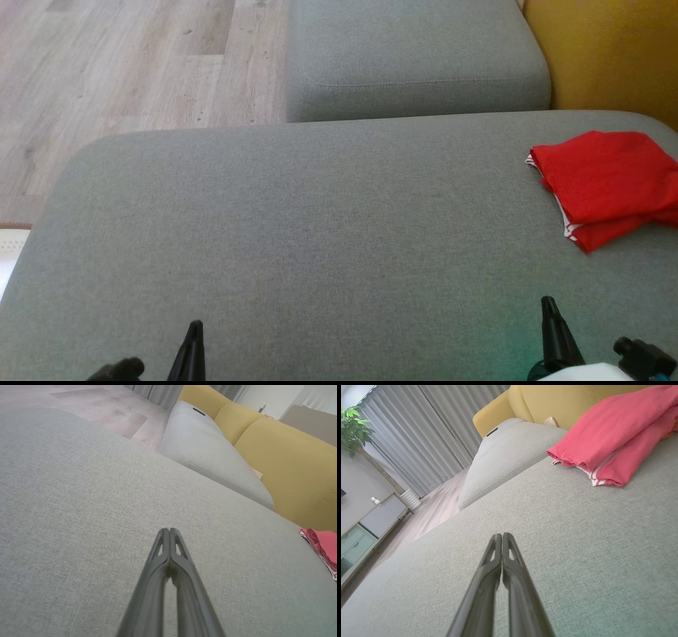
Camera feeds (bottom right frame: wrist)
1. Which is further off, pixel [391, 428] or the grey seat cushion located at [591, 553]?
Pixel [391, 428] lies farther out.
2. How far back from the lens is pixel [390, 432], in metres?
It's roughly 3.427 metres from the lens.
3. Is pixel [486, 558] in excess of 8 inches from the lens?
no
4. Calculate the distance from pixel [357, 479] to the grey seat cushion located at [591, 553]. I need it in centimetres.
roughly 370.9 centimetres
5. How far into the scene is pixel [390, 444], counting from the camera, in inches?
About 138.8 inches.
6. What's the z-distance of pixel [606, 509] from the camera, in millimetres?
Around 205 millimetres.
